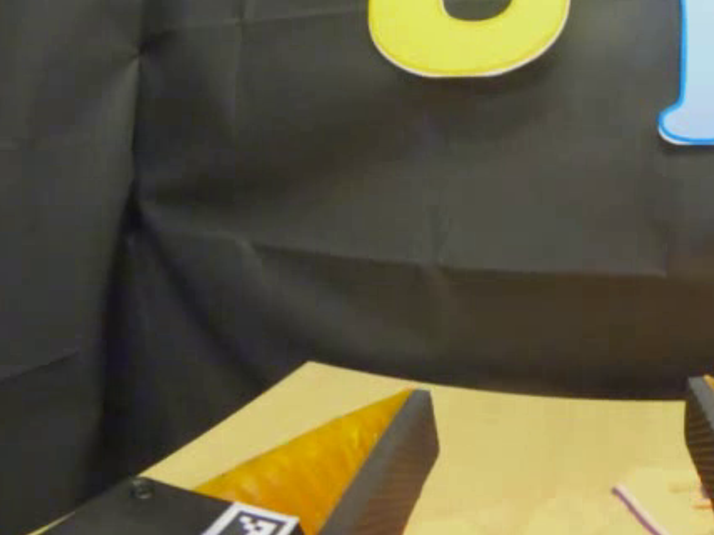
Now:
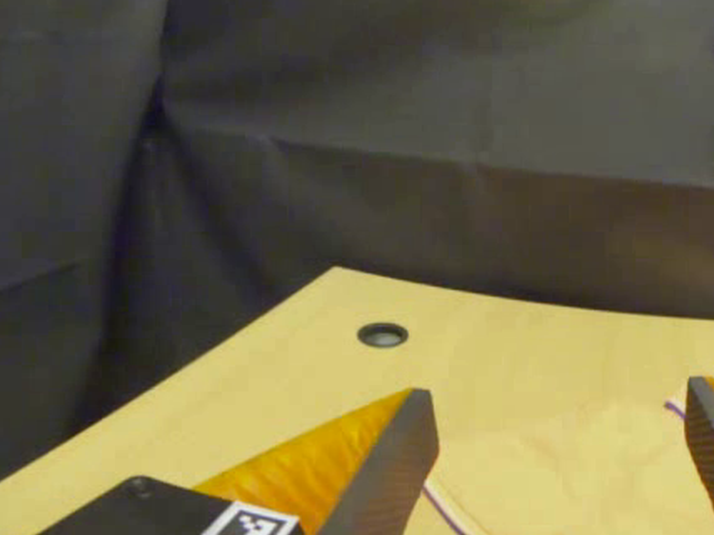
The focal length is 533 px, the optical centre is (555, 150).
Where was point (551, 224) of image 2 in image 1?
[507, 317]
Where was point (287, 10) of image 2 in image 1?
[248, 117]
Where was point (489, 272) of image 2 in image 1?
[455, 362]
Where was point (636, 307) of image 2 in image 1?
[597, 390]
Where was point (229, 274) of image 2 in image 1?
[217, 363]
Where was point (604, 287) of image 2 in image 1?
[564, 373]
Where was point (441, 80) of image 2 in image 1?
[392, 185]
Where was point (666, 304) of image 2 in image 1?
[626, 386]
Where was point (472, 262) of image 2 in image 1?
[438, 354]
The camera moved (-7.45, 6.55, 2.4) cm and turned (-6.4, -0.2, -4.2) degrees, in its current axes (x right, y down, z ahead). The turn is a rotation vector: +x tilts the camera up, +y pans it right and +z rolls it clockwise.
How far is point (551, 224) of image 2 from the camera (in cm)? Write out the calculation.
Match in image 1: (507, 317)
Lens distortion: too large to triangulate
Depth by eye ≈ 69.3 cm
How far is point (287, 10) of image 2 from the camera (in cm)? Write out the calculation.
Match in image 1: (248, 117)
Lens distortion: too large to triangulate
Depth by eye ≈ 74.5 cm
